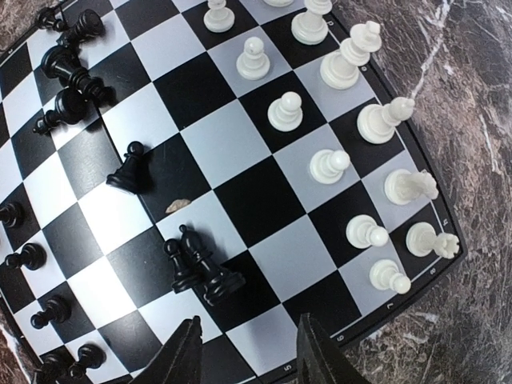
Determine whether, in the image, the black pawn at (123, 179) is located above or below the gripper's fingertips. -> above
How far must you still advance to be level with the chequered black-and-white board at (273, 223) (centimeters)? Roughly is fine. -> 4
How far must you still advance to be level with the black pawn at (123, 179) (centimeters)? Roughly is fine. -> 4
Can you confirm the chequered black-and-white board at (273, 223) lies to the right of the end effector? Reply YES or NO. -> YES
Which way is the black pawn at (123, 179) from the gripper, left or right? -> left
